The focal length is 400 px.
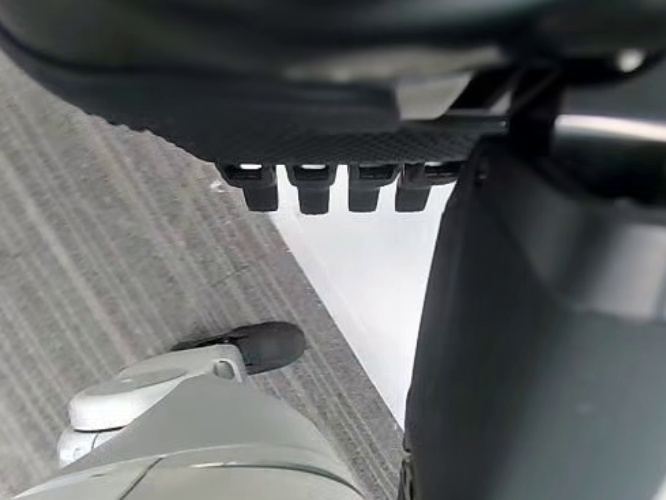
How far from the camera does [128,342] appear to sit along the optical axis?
516 millimetres

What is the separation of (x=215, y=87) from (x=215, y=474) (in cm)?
9.1

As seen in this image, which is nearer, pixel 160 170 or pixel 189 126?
pixel 189 126

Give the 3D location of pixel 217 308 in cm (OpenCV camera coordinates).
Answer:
(-16.2, 8.2, 56.2)

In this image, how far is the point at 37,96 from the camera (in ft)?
1.80

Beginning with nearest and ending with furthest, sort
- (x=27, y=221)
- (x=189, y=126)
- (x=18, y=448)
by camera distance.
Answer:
(x=189, y=126), (x=18, y=448), (x=27, y=221)

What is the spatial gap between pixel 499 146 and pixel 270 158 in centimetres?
4.0

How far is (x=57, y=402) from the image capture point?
47.7 centimetres

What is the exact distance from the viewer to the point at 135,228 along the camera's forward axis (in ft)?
1.81

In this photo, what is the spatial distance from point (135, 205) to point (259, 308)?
219 millimetres

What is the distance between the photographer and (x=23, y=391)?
46.9 centimetres

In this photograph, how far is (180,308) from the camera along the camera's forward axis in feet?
1.79

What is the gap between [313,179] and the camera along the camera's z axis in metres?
0.12

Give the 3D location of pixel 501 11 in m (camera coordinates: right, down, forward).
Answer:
(0.017, -0.024, 0.044)

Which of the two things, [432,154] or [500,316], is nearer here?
[500,316]

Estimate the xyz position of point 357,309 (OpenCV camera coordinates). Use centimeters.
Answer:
(3.2, 7.8, 51.9)

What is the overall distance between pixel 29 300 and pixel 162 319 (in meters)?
0.16

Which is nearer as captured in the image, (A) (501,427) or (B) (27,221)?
(A) (501,427)

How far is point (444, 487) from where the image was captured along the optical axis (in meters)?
0.06

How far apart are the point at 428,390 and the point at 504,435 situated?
0.01 m

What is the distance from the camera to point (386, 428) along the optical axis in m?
0.61

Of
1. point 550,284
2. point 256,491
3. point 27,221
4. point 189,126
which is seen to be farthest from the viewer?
point 27,221

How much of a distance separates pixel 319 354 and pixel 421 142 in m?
0.56
